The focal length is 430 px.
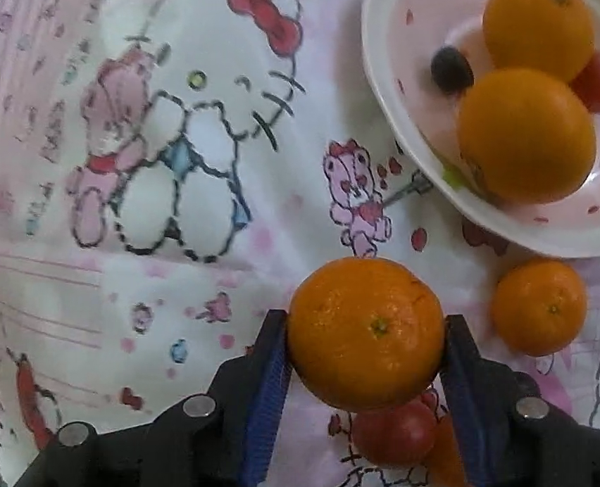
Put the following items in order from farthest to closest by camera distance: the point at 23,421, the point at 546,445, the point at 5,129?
1. the point at 5,129
2. the point at 23,421
3. the point at 546,445

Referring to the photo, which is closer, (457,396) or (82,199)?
(457,396)

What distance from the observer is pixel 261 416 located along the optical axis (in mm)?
86

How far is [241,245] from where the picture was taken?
16.3 cm

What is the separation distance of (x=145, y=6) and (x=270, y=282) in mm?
135

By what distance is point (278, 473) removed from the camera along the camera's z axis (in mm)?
154

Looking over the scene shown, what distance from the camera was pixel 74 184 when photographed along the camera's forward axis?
0.16 m

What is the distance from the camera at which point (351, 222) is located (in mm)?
174

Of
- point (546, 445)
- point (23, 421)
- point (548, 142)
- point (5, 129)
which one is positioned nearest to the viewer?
point (546, 445)

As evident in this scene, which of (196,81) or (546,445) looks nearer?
(546,445)

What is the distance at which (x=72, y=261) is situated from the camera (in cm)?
15.6

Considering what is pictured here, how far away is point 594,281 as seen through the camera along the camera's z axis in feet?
0.60

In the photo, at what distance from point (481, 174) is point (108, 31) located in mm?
180

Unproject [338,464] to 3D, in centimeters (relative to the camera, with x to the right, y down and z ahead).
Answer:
(1.3, 9.0, 15.9)

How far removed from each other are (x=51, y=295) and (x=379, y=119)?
161 mm

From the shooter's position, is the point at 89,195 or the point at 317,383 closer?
the point at 317,383

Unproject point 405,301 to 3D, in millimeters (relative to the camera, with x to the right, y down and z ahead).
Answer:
(26, 15, 105)

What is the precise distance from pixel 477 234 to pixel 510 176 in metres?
0.04

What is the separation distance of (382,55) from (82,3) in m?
0.16

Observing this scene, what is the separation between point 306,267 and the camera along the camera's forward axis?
169mm

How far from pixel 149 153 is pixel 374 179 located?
93 mm

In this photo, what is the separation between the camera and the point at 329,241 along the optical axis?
6.75 inches

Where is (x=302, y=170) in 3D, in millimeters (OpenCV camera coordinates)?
(1, -29, 171)
